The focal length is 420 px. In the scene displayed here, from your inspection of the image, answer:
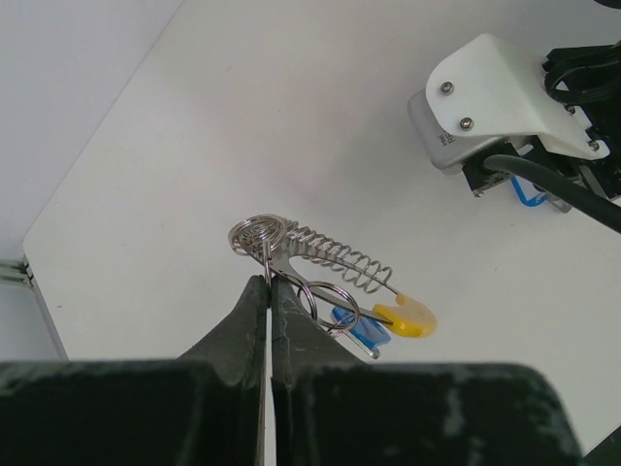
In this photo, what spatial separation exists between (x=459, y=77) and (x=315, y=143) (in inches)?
10.79

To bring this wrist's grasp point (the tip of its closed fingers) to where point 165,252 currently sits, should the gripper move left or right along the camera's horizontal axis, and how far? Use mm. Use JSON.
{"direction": "left", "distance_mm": 170}

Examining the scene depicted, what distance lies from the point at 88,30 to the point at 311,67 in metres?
0.331

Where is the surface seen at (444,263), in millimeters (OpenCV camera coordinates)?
(113, 26, 364)

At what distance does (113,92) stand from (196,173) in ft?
0.798

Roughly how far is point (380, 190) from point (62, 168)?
537 mm

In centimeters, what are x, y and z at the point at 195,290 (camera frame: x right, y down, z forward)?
(-13.5, 6.8, 48.1)

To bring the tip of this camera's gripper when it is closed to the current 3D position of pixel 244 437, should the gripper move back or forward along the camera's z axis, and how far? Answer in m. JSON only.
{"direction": "back", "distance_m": 0.095}

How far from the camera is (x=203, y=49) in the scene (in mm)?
575

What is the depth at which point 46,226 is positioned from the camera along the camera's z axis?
65.5 cm

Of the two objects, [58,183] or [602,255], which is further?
[58,183]

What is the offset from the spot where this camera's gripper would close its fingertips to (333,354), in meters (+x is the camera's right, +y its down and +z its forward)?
(0.019, 0.005, -0.068)

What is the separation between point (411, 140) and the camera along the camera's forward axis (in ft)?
1.325

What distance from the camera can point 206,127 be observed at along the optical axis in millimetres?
536

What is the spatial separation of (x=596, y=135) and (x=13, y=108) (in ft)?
2.170

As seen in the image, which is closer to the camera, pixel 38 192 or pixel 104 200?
pixel 104 200

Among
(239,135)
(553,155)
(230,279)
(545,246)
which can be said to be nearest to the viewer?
(553,155)

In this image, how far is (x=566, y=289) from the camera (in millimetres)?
321

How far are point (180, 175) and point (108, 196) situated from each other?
5.70 inches

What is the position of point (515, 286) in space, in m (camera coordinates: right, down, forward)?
(0.158, 0.042, 0.336)

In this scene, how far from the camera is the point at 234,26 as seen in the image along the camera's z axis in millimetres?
557

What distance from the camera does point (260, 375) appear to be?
6.5 cm

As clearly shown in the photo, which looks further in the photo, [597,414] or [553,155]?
[597,414]

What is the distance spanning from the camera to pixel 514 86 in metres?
0.178

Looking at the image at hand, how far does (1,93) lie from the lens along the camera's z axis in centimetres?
53.0

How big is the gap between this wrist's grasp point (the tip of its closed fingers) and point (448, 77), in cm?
12.2

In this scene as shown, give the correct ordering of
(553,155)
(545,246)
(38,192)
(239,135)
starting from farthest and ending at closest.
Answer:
(38,192), (239,135), (545,246), (553,155)
